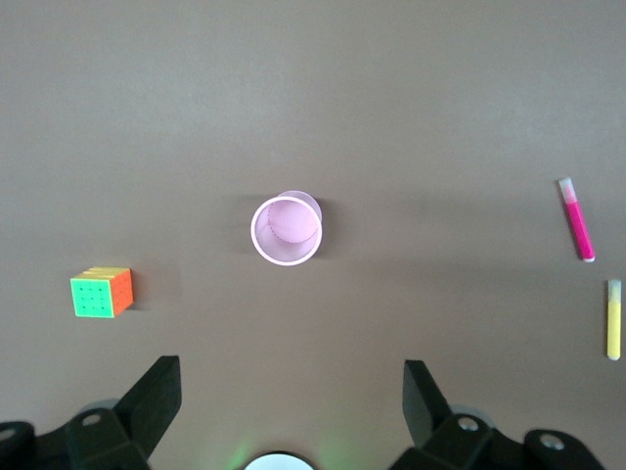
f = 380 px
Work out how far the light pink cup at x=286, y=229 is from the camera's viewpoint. 573 mm
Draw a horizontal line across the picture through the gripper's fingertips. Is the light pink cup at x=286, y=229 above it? yes
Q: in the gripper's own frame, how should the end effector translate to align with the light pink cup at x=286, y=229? 35 mm to the left / 40 mm up
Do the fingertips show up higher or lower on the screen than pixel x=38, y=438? higher
